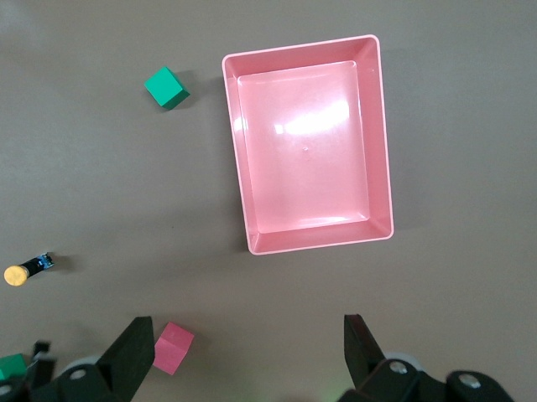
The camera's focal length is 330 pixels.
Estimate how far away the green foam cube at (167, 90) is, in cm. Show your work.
Actual size: about 6.2 cm
Edges: (155, 74), (178, 104)
Size in pixels = sqrt((178 - 155)^2 + (104 - 74)^2) = 38 px
Distance from the camera = focal length * actual size / size in pixels = 330 * 6.2 / 38 = 53.8 cm
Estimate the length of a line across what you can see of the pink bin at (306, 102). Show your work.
Actual size: about 32.7 cm
Edges: (299, 45), (326, 245)
Size in pixels = sqrt((326 - 299)^2 + (245 - 45)^2) = 202 px
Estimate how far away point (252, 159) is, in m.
0.62
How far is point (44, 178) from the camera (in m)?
0.63
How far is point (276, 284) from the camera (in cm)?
65.7
